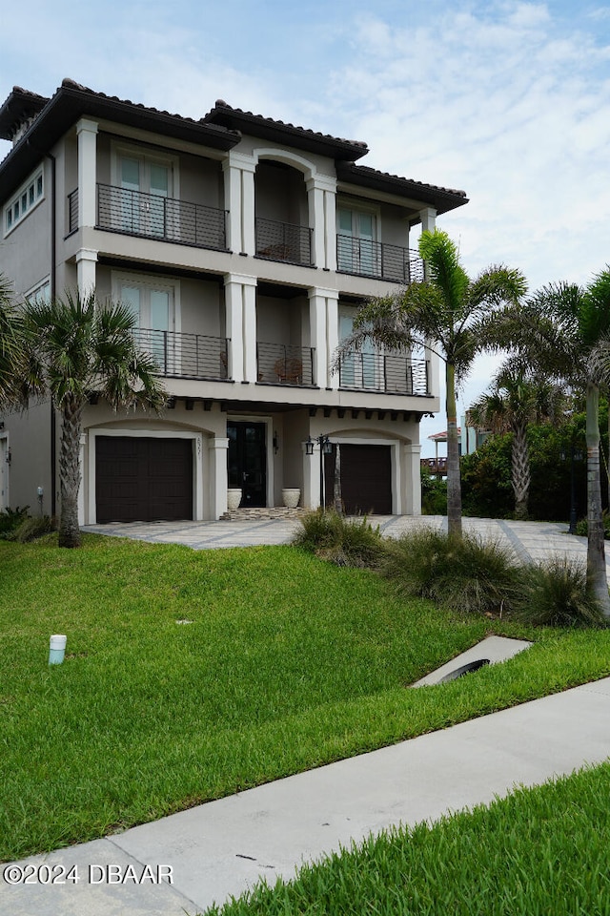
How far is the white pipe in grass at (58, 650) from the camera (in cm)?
754.3
